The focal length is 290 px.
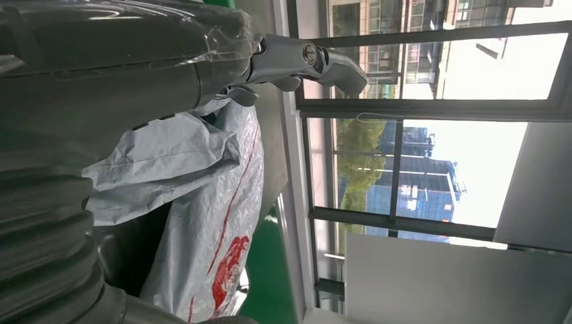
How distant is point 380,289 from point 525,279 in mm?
1213

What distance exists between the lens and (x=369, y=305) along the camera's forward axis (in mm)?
2992

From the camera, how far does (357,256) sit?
114.57 inches

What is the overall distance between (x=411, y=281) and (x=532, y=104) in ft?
5.908

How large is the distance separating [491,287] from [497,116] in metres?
1.525

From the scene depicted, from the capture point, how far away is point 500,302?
2.567m

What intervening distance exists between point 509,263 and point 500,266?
7.2 cm

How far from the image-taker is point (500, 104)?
7.153 ft

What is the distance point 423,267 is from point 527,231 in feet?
2.906

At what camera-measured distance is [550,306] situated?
2.443m

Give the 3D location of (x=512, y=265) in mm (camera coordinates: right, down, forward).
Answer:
(1930, 870, 2463)

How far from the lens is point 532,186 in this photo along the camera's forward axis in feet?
7.438

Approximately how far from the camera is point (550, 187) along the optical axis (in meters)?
2.228

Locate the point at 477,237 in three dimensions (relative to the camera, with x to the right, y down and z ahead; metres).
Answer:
(1.704, 0.660, 2.572)

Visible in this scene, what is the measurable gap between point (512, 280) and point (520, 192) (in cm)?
80.1

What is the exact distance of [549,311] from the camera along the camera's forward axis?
245.6cm

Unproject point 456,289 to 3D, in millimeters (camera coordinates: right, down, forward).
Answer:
(1567, 1156, 2664)

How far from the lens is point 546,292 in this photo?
2428mm
